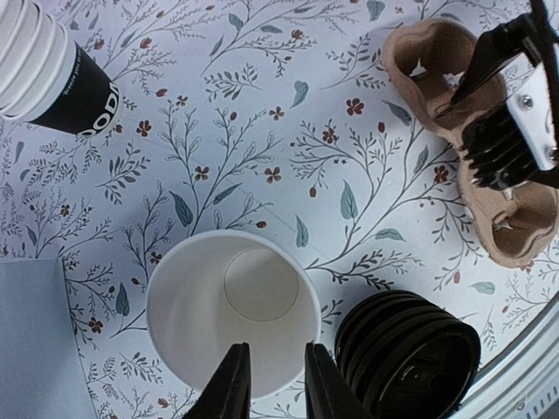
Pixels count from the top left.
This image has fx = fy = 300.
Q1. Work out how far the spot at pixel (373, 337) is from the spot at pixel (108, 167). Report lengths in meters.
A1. About 0.274 m.

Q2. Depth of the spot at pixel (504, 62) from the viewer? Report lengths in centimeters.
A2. 13.1 cm, roughly.

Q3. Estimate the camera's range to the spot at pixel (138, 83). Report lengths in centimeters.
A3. Its depth is about 26.8 cm.

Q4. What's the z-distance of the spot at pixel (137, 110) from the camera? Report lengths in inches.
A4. Estimated at 10.5 in.

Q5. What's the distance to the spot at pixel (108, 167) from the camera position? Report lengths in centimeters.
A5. 26.4 cm from the camera.

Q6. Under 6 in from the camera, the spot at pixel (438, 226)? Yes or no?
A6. No

